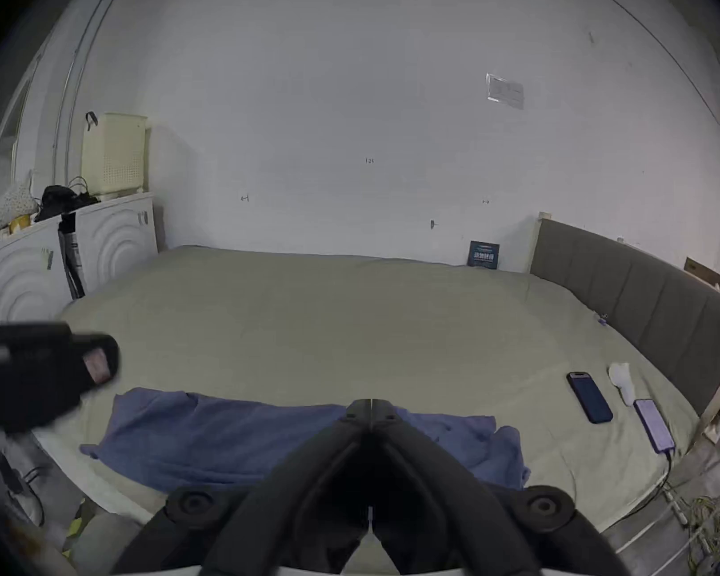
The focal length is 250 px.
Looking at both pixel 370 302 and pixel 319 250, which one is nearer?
pixel 370 302

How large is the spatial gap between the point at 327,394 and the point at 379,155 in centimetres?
107.3

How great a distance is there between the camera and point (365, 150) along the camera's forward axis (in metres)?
1.087

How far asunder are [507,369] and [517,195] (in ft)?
3.502

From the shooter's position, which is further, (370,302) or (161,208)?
(161,208)

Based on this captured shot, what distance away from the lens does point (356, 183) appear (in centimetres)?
115.0

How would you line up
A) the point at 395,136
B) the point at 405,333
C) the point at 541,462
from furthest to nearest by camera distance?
1. the point at 395,136
2. the point at 405,333
3. the point at 541,462

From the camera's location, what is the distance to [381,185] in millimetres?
1147

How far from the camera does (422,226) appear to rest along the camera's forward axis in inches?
47.70

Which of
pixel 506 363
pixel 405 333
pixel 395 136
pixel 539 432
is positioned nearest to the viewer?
pixel 539 432

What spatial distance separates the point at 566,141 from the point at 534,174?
338 millimetres

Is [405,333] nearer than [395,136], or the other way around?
[405,333]

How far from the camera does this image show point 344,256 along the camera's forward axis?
1.186 m

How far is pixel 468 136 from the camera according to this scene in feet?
3.361

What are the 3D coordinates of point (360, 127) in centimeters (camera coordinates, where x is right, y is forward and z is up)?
(-0.8, 104.6, 75.9)

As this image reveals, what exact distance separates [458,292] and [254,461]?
0.797 m

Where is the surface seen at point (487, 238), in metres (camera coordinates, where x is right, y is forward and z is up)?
(0.673, 1.213, 0.264)

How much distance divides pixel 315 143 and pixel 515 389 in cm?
123.6

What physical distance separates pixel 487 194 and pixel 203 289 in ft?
4.336

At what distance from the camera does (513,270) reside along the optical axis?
1263mm

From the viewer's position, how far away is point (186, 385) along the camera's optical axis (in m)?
0.370

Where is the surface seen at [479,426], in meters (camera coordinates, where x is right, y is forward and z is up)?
(0.176, 0.311, -0.207)

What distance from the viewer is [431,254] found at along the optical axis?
49.73 inches
